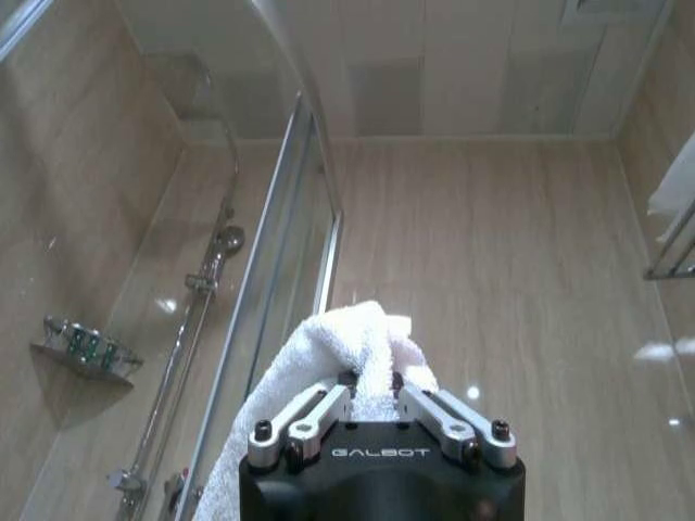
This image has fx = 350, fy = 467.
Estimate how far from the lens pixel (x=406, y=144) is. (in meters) 1.559 m
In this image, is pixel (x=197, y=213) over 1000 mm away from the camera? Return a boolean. true
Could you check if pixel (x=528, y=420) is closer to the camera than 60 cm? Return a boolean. false
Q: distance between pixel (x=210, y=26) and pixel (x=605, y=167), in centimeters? 158.0 cm
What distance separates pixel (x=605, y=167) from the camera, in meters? 1.370 m
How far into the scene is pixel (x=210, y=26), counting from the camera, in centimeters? 135.0 cm
